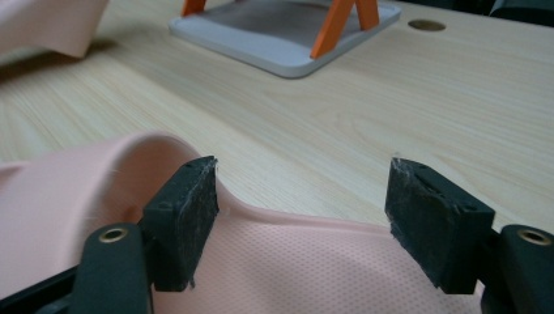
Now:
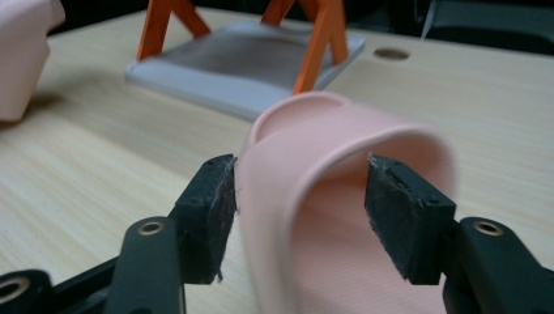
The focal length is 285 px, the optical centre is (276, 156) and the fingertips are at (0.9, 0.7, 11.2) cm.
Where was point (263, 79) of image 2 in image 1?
[289, 38]
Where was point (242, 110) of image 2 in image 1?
[264, 63]
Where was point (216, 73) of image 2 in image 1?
[248, 31]
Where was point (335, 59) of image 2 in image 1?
[362, 25]
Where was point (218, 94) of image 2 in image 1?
[246, 48]
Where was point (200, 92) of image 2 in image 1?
[230, 45]
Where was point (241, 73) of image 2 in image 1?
[270, 32]
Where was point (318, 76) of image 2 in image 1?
[341, 38]
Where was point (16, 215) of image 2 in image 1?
[72, 125]
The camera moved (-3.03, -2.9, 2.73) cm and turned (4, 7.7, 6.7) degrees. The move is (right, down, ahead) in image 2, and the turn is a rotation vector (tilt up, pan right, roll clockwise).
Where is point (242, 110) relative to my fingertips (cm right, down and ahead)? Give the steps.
In image 1: (264, 63)
Lens distortion: small
Corrected for the turn = (264, 63) rotated by (-4, -7.7, -6.7) degrees = (216, 87)
Disparity in x = 216 - 242 = -26 px
Pixels from centre = 216 - 276 = -60 px
Depth = (focal length * move right - pixels from centre * move ahead) / disparity = (285 * (-3.03) - (-60) * 2.73) / (-26) = (-863.55 - (-163.8)) / (-26) = -699.75 / (-26) = 26.9 cm
Right of the camera = (x - centre x) * depth / focal length = (242 - 276) * 26.9 / 285 = -3.2 cm
Down from the camera = (y - centre y) * depth / focal length = (110 - 156) * 26.9 / 285 = -4.3 cm
Offset = (right, down, depth) - fingertips = (-3.2, -4.3, 26.9) - (0.9, 0.7, 11.2) = (-4.1, -5.0, 15.7) cm
Between the fingers? no
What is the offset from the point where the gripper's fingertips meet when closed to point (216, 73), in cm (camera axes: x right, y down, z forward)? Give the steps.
In image 1: (248, 31)
Lens distortion: small
Corrected for the turn = (248, 31) rotated by (-4, -7.7, -6.7) degrees = (197, 57)
Disparity in x = 197 - 216 = -19 px
Pixels from centre = 197 - 276 = -79 px
Depth = (focal length * move right - pixels from centre * move ahead) / disparity = (285 * (-3.03) - (-79) * 2.73) / (-19) = (-863.55 - (-215.67)) / (-19) = -647.88 / (-19) = 34.1 cm
Right of the camera = (x - centre x) * depth / focal length = (216 - 276) * 34.1 / 285 = -7.2 cm
Down from the camera = (y - centre y) * depth / focal length = (73 - 156) * 34.1 / 285 = -9.9 cm
Offset = (right, down, depth) - fingertips = (-7.2, -9.9, 34.1) - (0.9, 0.7, 11.2) = (-8.1, -10.6, 22.9) cm
Between the fingers? no
